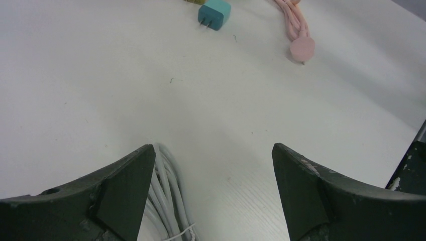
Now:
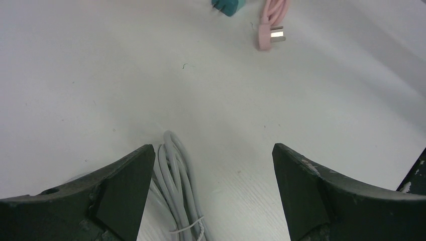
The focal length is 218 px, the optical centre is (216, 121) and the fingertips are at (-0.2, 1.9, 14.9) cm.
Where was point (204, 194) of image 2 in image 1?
[195, 202]
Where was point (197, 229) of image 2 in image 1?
[188, 236]
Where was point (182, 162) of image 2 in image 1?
[173, 173]
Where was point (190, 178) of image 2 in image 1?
[180, 188]
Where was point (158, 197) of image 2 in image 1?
[149, 207]
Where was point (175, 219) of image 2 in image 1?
[166, 228]
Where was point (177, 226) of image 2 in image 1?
[168, 234]
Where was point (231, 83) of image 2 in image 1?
[219, 94]
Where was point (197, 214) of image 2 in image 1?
[188, 221]
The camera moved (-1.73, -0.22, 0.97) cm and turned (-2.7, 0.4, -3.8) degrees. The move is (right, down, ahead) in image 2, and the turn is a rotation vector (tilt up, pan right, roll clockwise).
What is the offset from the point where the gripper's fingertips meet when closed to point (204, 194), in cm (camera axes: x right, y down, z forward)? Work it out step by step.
Match in image 1: (195, 202)
Lens distortion: small
Corrected for the turn = (195, 202) rotated by (2.7, -0.4, 3.8) degrees = (189, 189)
Disparity in x = 189 - 204 = -15 px
Pixels from centre = 189 - 216 = -27 px
Depth = (focal length · move right - pixels from centre · move ahead) / disparity = (218 · (-1.73) - (-27) · 0.97) / (-15) = (-377.14 - (-26.19)) / (-15) = -350.95 / (-15) = 23.4 cm
Right of the camera = (x - centre x) · depth / focal length = (204 - 216) · 23.4 / 218 = -1.3 cm
Down from the camera = (y - centre y) · depth / focal length = (194 - 121) · 23.4 / 218 = 7.8 cm
Offset = (right, down, depth) - fingertips = (-1.3, 7.8, 23.4) - (-0.2, 1.9, 14.9) = (-1.1, 5.9, 8.5) cm
Between the fingers? no
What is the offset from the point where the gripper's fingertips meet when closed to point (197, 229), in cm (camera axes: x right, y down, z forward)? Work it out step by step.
Match in image 1: (188, 236)
Lens distortion: small
Corrected for the turn = (188, 236) rotated by (2.7, -0.4, 3.8) degrees = (180, 221)
Disparity in x = 180 - 197 = -17 px
Pixels from centre = 180 - 216 = -36 px
Depth = (focal length · move right - pixels from centre · move ahead) / disparity = (218 · (-1.73) - (-36) · 0.97) / (-17) = (-377.14 - (-34.92)) / (-17) = -342.22 / (-17) = 20.1 cm
Right of the camera ≈ -1.8 cm
Down from the camera ≈ 10.1 cm
Offset = (right, down, depth) - fingertips = (-1.8, 10.1, 20.1) - (-0.2, 1.9, 14.9) = (-1.6, 8.2, 5.2) cm
Between the fingers? no
